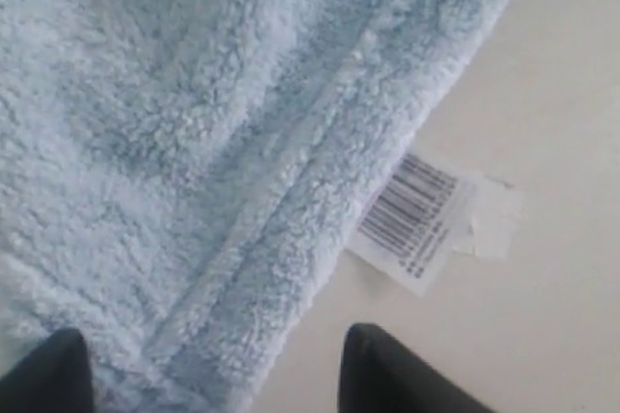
Assuming the towel seen at (x=183, y=112) stays put, should the small white label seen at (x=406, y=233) be carried down or up in the picture to reach it? Return JSON. -> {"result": "up"}
The small white label is the destination. Which way should the towel seen at (x=183, y=112) be pushed: left or right? Return JSON. -> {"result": "right"}
